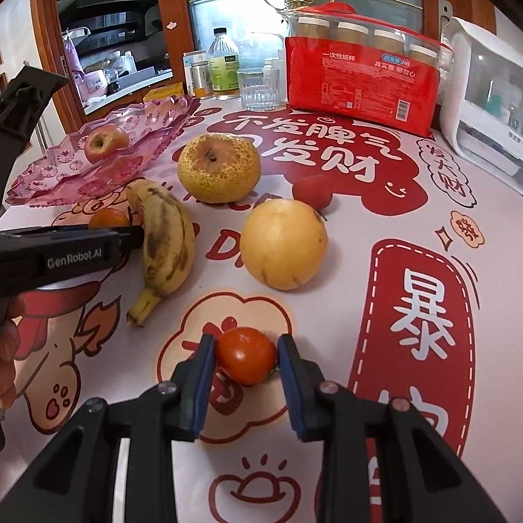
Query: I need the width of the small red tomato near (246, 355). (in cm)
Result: 2.9 cm
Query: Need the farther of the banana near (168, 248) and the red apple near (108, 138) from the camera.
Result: The red apple
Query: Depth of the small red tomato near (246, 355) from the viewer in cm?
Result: 10.6 cm
